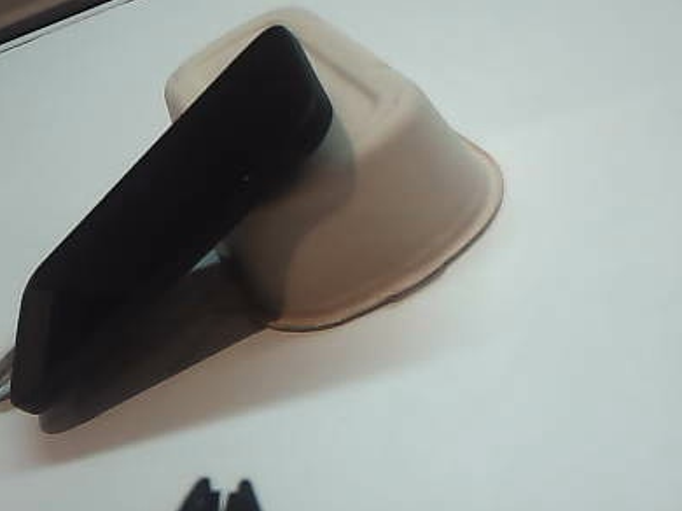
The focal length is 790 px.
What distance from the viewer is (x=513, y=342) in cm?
25.7

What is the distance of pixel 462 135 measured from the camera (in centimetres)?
34.2

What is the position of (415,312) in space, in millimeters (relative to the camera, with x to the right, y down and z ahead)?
(26, 20, 281)

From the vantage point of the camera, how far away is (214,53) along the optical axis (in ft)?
1.251

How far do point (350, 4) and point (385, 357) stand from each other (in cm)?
28.4

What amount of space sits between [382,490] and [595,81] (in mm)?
197

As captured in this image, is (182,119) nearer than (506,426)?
No

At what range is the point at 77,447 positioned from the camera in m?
0.297

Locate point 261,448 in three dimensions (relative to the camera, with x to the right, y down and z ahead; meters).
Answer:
(-0.026, 0.063, 0.264)

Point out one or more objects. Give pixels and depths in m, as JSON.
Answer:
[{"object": "bowl", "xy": [387, 198], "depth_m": 0.281}, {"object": "phone", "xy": [177, 209], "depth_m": 0.281}]

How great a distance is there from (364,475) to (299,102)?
0.395 ft

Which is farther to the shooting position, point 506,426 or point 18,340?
point 18,340

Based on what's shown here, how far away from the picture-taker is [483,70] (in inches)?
14.72

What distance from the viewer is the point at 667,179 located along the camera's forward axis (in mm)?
282

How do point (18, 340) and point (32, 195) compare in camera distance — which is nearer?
point (18, 340)

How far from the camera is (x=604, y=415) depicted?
22.8 centimetres

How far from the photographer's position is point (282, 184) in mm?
267
